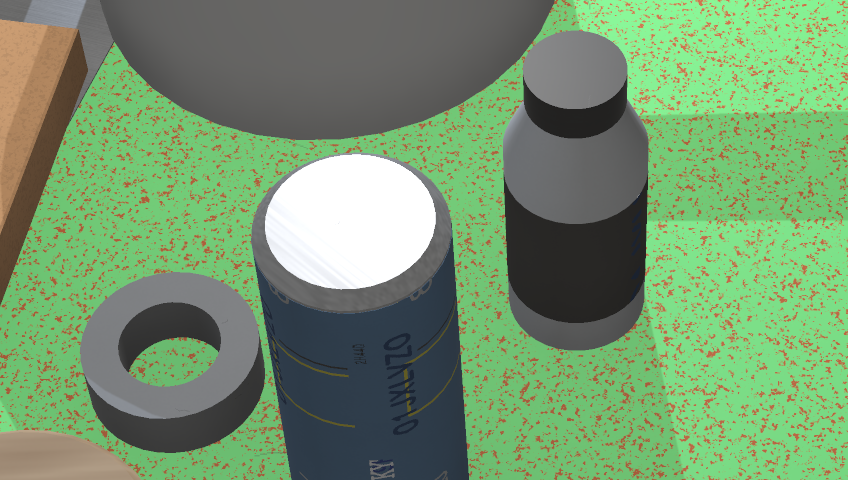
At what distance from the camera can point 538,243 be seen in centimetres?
77.2

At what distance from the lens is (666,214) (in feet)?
2.762

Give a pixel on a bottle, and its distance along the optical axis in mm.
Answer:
(576, 195), 750 mm

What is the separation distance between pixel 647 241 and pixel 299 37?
13.0cm

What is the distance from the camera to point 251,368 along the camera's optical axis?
31.08 inches

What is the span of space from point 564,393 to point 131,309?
0.452 feet

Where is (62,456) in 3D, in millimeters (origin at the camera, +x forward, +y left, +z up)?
(638, 90, -54)

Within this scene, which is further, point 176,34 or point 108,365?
point 176,34

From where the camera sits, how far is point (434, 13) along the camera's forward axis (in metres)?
0.831

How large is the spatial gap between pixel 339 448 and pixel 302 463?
0.024 meters

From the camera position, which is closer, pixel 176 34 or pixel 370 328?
pixel 370 328

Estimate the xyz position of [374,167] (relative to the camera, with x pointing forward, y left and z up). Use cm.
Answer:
(68.7, 1.3, 1.9)

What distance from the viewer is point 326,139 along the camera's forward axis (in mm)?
868

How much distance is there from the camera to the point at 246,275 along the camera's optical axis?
83.5 centimetres

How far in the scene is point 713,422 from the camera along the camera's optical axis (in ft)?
2.597

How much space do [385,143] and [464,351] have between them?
0.296 feet

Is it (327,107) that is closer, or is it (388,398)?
(388,398)

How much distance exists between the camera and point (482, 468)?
786mm
